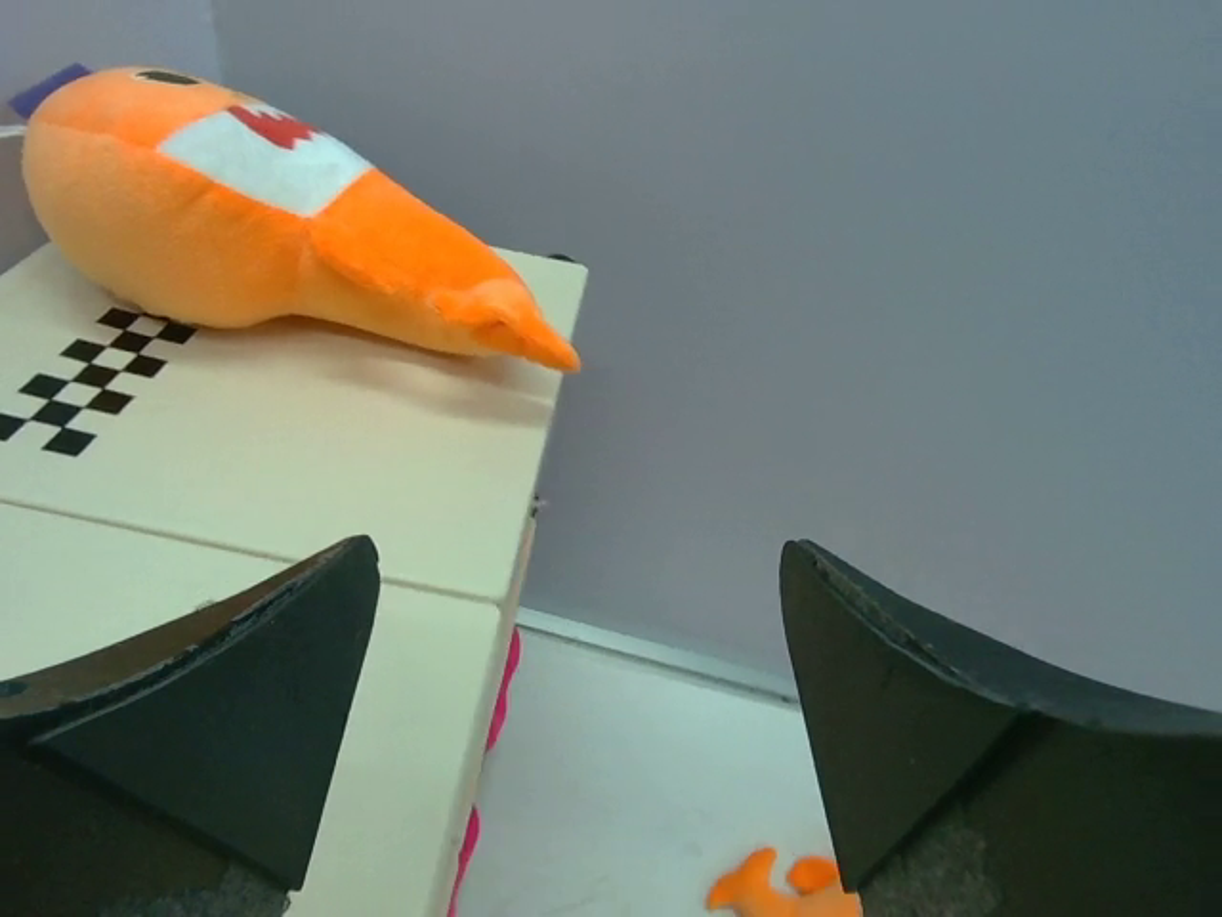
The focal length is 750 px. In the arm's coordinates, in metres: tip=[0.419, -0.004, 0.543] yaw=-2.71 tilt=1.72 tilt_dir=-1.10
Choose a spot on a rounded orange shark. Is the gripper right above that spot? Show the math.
Rounded orange shark: pixel (222, 214)
Going straight down, the gripper lands at: (518, 770)
Gap right in the picture ≈ -0.135 m
Gap up in the picture ≈ 0.163 m
Picture right, in the arm's axes = (cos(yaw), sin(yaw)) = (cos(-2.71), sin(-2.71)) = (-0.908, -0.418)
Picture up, in the arm's axes = (-sin(yaw), cos(yaw)) = (0.418, -0.908)
Move = gap right * picture right + gap up * picture up = -0.135 * (-0.908, -0.418) + 0.163 * (0.418, -0.908) = (0.191, -0.092) m
New position = tip + move = (0.419, -0.004) + (0.191, -0.092) = (0.610, -0.096) m
Length of the move = sqrt(0.191^2 + (-0.092)^2) = 0.212 m
Lined up (within 0.02 m)? 0.212 >= 0.02, so no
